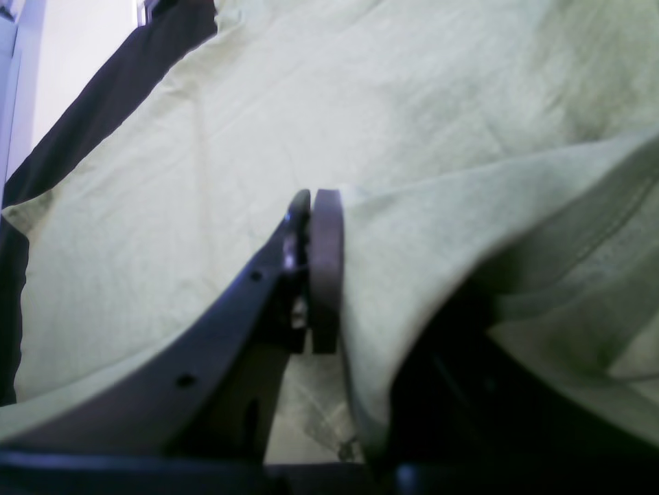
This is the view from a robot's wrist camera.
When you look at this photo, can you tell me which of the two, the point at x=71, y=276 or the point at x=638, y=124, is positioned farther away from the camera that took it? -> The point at x=71, y=276 is further.
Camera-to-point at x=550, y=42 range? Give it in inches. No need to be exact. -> I'd estimate 7in.
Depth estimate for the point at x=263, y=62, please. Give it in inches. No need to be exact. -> 12in or so.
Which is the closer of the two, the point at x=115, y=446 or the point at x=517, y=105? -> Looks like the point at x=115, y=446.
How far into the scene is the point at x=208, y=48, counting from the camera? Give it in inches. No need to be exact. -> 14in.
